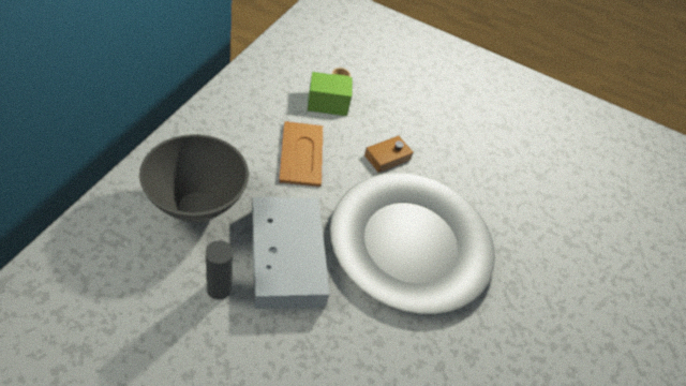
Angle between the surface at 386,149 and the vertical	90 degrees
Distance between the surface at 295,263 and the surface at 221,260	0.110 m
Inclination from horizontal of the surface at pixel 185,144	70 degrees
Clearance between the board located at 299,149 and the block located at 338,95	0.036 m
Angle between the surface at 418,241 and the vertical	90 degrees
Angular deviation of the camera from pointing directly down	40 degrees
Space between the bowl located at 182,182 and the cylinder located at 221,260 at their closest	0.049 m
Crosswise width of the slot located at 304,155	0.027 m
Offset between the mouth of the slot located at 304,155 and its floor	0.003 m
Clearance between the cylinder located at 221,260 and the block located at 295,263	0.027 m
